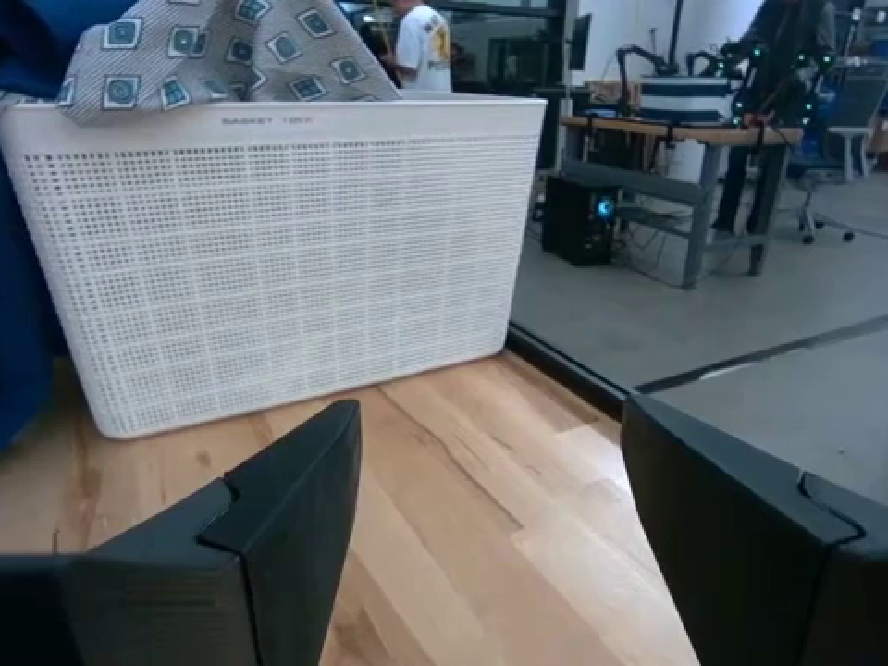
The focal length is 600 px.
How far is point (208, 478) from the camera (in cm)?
37.9
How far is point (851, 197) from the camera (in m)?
5.166
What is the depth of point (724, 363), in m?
2.481
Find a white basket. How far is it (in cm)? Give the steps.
Location: (267, 250)
Endpoints: (44, 271), (516, 260)
Size in the image = √((516 − 44)² + (271 − 260)²) = 472 px
Real size ≈ 32.9 cm
Depth = focal length × real size ÷ size in the image = 600 × 32.9 ÷ 472 = 41.8 cm
